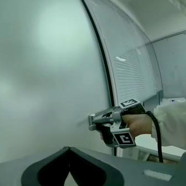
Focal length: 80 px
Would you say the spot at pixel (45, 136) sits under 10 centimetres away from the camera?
no
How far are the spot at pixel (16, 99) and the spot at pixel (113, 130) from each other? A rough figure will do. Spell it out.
thirty-one centimetres
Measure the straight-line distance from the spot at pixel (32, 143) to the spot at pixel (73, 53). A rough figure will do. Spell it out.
forty-two centimetres
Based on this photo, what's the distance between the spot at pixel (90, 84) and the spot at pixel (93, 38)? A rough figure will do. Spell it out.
thirty centimetres
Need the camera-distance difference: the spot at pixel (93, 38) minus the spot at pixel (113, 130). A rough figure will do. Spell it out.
twenty-eight centimetres
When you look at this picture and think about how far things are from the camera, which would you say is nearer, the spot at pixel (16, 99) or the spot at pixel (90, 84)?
the spot at pixel (16, 99)
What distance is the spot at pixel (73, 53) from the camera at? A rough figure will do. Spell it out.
thirty-eight centimetres
